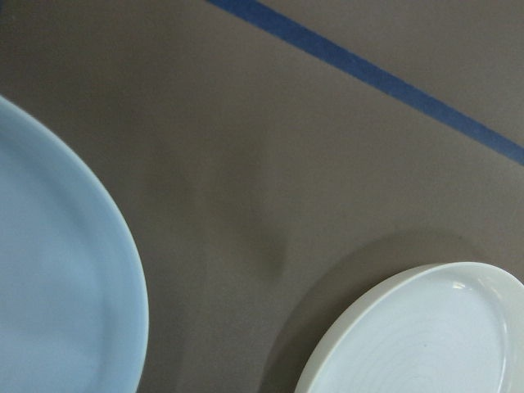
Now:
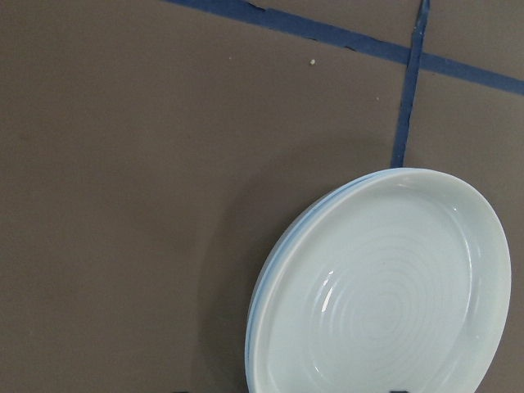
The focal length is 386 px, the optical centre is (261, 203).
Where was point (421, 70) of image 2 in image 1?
out of view
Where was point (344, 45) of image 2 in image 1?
out of view
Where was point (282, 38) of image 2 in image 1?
out of view
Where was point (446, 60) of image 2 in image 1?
out of view
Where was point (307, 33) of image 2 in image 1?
out of view
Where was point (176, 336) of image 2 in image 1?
out of view
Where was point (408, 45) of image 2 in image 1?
out of view
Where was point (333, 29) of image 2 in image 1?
out of view
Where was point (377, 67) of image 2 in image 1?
out of view
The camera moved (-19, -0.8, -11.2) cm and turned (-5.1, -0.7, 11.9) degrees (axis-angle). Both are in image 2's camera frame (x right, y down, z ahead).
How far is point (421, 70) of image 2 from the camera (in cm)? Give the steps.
In image 1: out of view, so can't triangulate
Estimated depth ≈ 23.2 cm
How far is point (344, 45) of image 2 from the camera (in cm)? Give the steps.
In image 1: out of view, so can't triangulate
Estimated depth ≈ 20.9 cm
